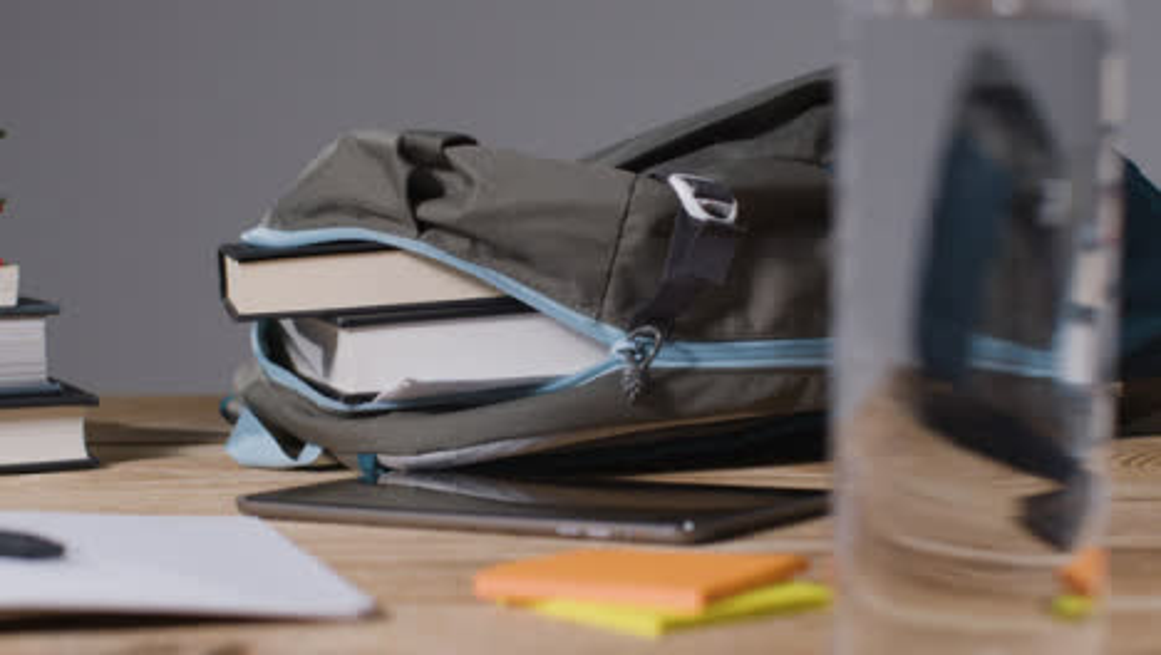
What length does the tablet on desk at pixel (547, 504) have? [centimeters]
It's about 22.1 centimeters long.

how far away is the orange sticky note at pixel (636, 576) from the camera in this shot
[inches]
Looks like 31.8 inches.

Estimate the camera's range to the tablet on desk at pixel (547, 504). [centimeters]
It's roughly 95.4 centimeters from the lens.

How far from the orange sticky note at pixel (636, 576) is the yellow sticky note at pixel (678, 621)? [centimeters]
They're about 2.7 centimeters apart.

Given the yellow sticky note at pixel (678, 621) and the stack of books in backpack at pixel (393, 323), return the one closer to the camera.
Pretty sure it's the yellow sticky note.

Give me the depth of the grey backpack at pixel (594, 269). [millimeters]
The camera is 1050 millimeters from the grey backpack at pixel (594, 269).

